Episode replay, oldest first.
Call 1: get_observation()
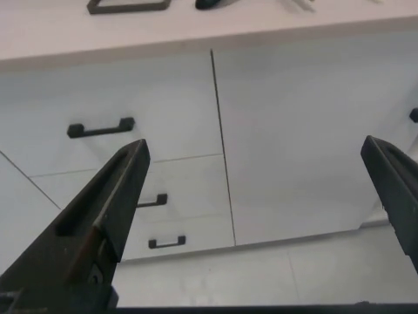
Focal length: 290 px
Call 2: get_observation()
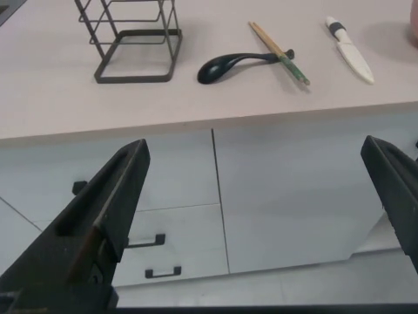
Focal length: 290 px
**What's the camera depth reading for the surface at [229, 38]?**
About 53.5 cm

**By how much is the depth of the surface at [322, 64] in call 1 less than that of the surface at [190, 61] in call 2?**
7.4 cm

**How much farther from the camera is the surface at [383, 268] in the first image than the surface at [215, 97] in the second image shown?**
47.0 cm

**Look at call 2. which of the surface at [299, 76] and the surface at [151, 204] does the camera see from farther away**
The surface at [151, 204]

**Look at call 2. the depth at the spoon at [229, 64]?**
About 43.3 cm

